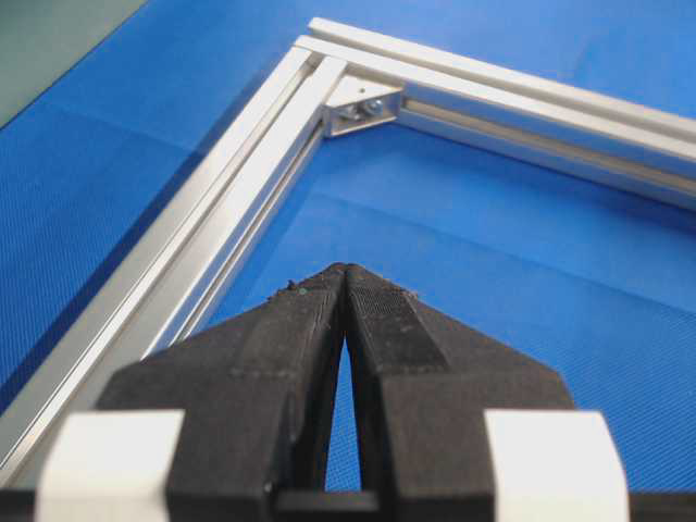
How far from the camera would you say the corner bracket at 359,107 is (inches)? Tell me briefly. Its depth is about 13.1 inches.
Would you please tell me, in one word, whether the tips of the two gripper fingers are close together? Yes
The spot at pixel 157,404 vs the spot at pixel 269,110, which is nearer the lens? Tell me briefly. The spot at pixel 157,404.
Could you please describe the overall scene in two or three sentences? Silvery metal rails with grooves meet at a corner, where a small metal piece joins them, and bright blue material with a fine texture lies inside and outside the frame. Two dark gripper fingers with white patches reach in from the bottom and come together near the middle. Nothing appears to be held between their tips.
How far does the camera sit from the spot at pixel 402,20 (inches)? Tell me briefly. It's 16.3 inches away.
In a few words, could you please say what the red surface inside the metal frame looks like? It's actually blue, with a fine texture.
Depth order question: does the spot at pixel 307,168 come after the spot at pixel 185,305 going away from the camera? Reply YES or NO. YES.
